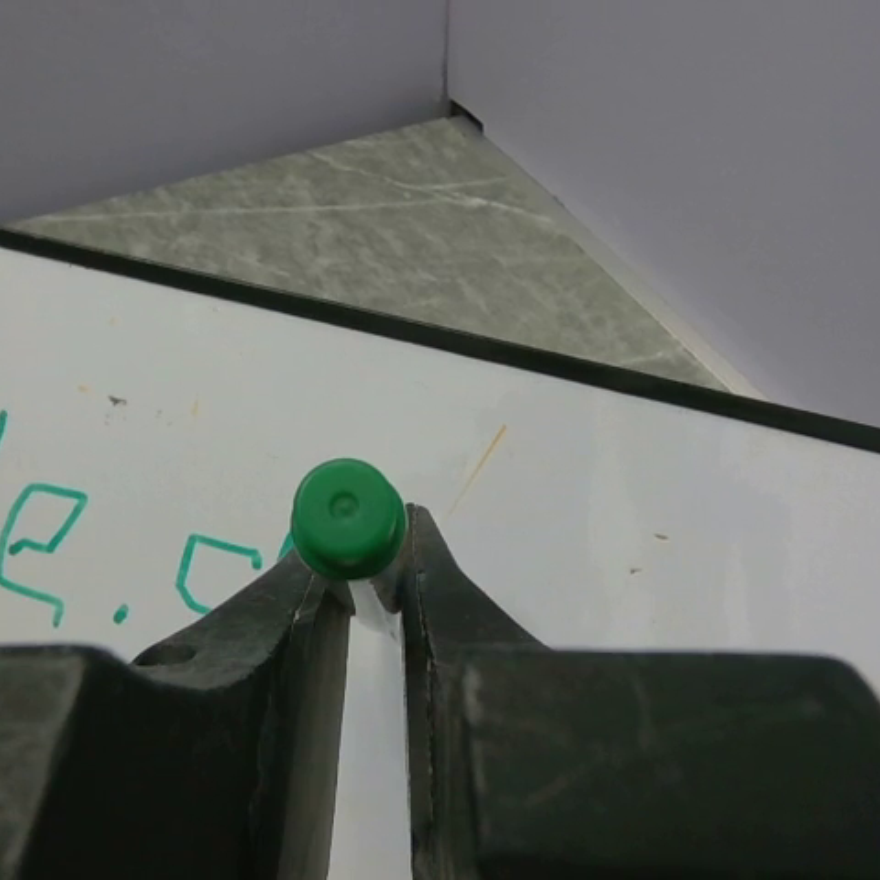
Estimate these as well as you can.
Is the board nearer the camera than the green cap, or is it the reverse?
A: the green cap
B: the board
A: the green cap
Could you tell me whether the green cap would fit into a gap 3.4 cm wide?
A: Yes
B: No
A: Yes
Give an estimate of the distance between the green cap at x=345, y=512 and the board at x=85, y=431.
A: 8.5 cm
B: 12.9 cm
B: 12.9 cm
